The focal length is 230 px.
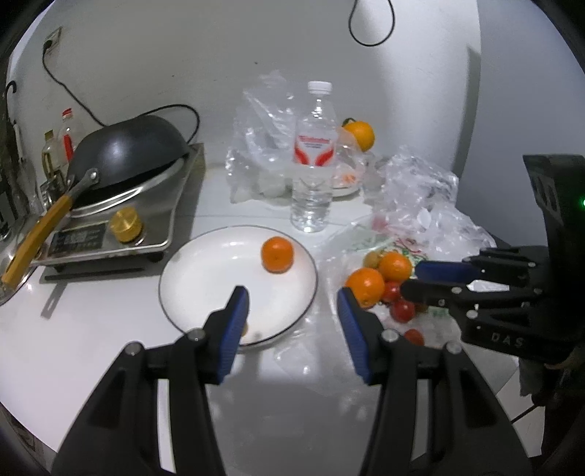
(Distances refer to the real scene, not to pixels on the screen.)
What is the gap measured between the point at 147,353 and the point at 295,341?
160 mm

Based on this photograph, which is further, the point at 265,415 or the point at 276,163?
the point at 276,163

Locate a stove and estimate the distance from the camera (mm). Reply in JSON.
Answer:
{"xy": [121, 220], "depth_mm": 202}

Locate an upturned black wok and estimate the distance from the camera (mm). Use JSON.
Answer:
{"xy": [128, 150], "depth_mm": 291}

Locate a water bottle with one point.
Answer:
[314,161]

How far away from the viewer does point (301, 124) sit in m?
0.27

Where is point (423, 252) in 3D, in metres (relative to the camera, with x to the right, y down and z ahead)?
(0.203, 0.024, 0.300)

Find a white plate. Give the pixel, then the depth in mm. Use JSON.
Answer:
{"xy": [205, 271], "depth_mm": 266}

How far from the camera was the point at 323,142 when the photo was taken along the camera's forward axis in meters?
0.27

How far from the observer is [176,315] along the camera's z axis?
0.19 metres

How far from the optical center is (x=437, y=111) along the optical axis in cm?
61.3

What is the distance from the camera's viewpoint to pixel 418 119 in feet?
2.06

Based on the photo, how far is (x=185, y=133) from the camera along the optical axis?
52.5 cm

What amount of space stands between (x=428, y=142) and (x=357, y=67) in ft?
1.32

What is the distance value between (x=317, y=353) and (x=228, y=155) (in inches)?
13.56

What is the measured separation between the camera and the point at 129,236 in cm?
20.7

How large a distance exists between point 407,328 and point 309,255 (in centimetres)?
14.4

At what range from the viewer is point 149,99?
0.44m

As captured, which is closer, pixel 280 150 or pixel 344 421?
pixel 344 421

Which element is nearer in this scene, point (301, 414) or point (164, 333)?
point (301, 414)

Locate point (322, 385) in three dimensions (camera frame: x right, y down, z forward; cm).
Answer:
(2.7, 13.2, 16.5)
